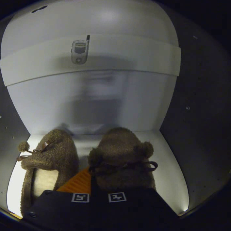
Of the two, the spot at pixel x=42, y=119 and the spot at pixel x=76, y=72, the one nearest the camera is the spot at pixel x=76, y=72.
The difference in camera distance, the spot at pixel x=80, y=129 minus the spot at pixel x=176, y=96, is thirty-five millimetres.
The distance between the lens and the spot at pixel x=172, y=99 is one hundred eighty-nine millimetres.
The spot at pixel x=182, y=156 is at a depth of one hundred fifty-nine millimetres.
